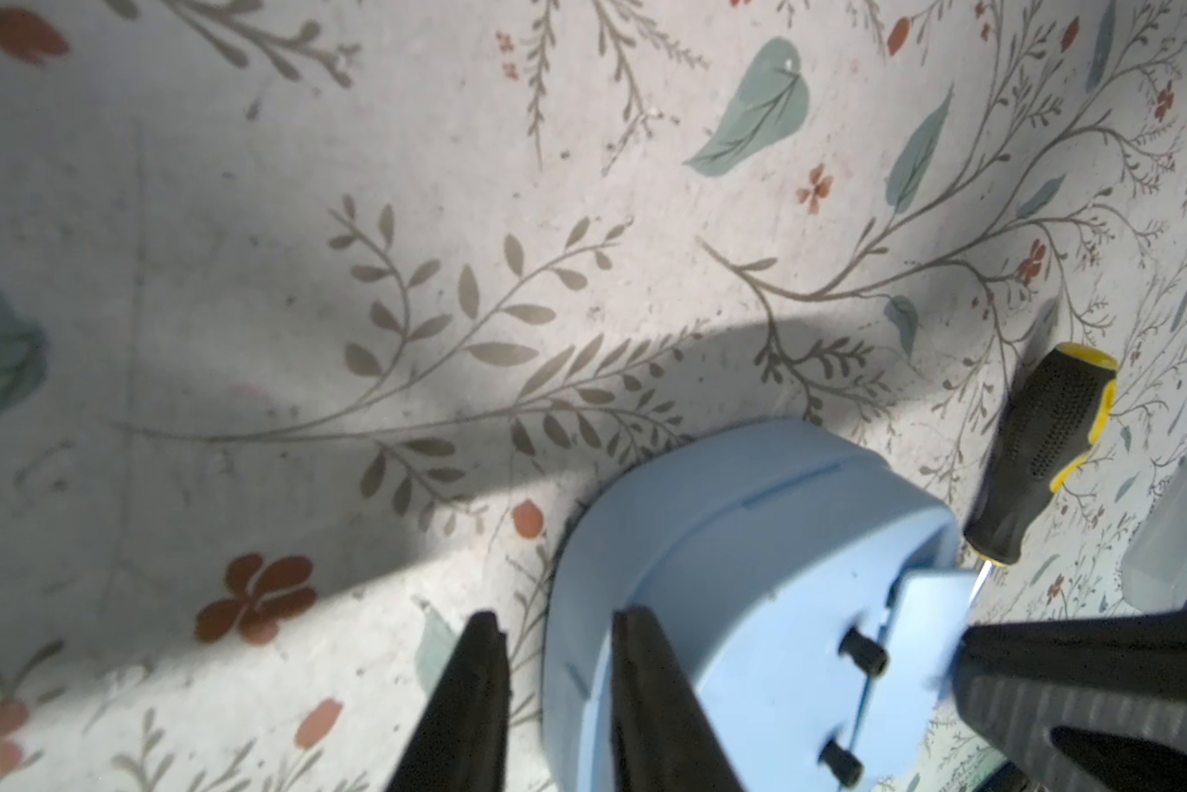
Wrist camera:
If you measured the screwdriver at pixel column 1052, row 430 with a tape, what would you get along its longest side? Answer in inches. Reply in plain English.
The maximum extent of the screwdriver at pixel column 1052, row 430 is roughly 3.2 inches.
